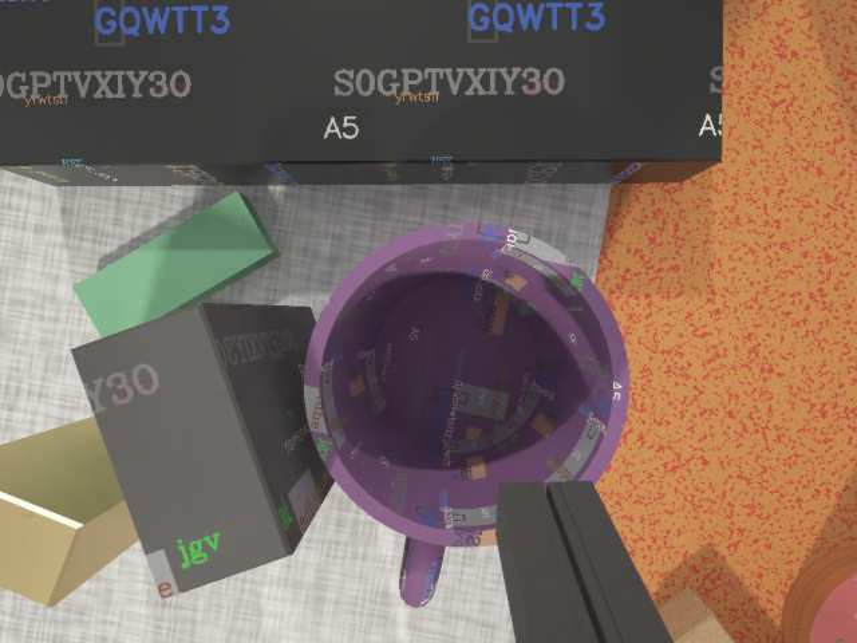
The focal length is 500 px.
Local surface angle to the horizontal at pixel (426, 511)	89 deg
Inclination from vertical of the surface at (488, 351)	90 deg
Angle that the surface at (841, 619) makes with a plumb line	0 deg
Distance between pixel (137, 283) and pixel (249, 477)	5 inches
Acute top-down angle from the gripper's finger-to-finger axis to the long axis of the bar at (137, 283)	29 deg
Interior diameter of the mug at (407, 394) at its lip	3 inches
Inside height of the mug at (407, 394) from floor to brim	3 inches
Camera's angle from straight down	1 deg
